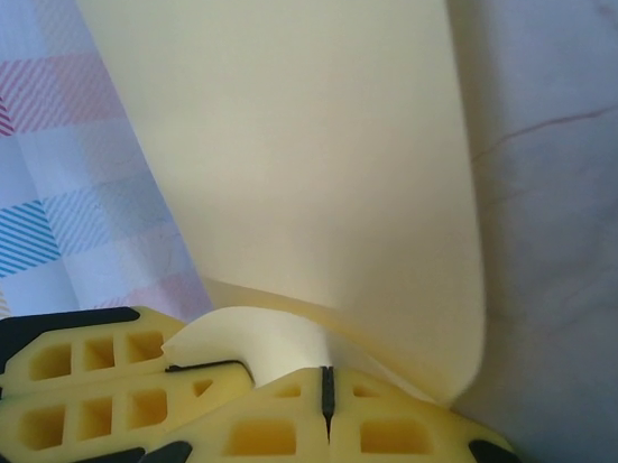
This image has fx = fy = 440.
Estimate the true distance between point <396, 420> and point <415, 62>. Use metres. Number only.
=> 0.054
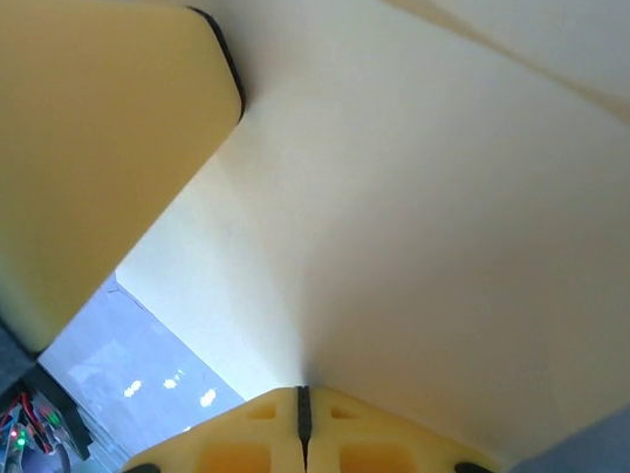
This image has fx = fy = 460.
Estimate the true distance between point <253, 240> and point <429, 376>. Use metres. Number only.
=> 0.036
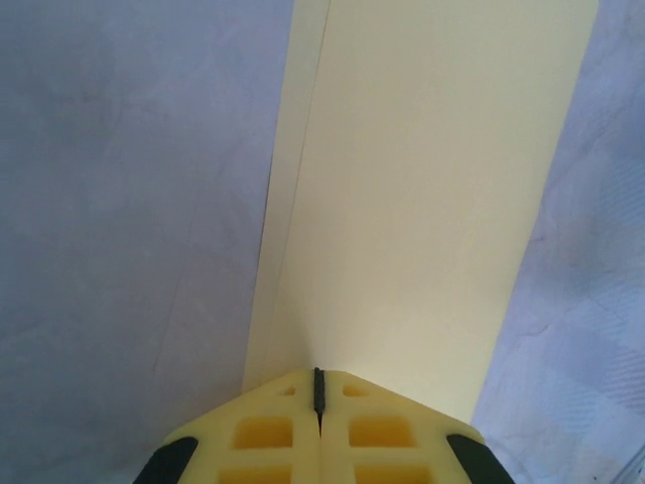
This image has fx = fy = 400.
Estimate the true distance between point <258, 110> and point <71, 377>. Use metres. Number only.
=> 0.054
